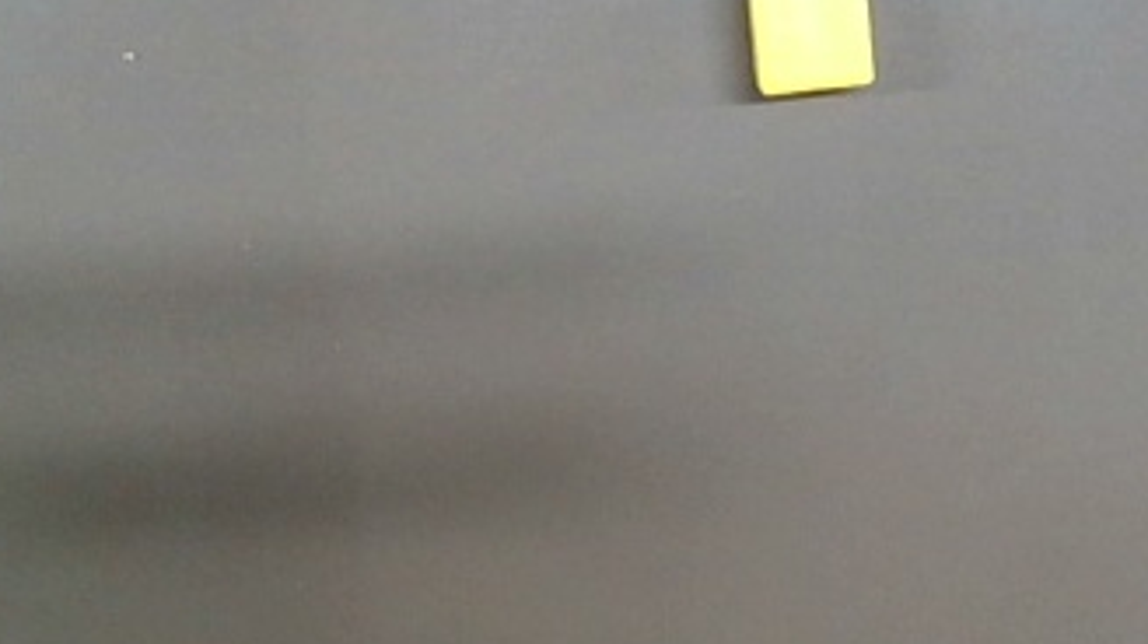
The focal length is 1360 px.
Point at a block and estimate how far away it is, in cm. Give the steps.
Position in the image: (806, 22)
Opposite edges: (754, 39), (869, 27)
Span in the image = sqrt((869 - 754)^2 + (39 - 27)^2) = 116 px
Real span: about 5.1 cm
Depth = focal length * real span / span in the image = 1360 * 5.1 / 116 = 59.8 cm
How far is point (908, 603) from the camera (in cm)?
68.9
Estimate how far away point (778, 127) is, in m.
0.65
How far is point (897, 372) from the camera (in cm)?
66.8
